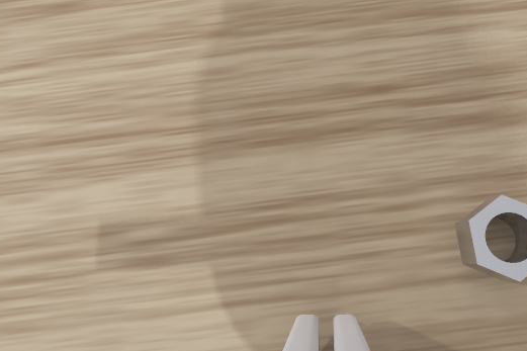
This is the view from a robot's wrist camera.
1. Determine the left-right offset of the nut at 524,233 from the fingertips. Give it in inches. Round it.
right 2 inches
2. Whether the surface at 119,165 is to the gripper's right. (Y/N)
N
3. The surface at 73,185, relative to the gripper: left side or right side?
left
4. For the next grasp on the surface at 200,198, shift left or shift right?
left
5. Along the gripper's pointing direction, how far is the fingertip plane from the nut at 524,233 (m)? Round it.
0.01 metres
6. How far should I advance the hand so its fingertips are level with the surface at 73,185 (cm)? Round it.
2 centimetres
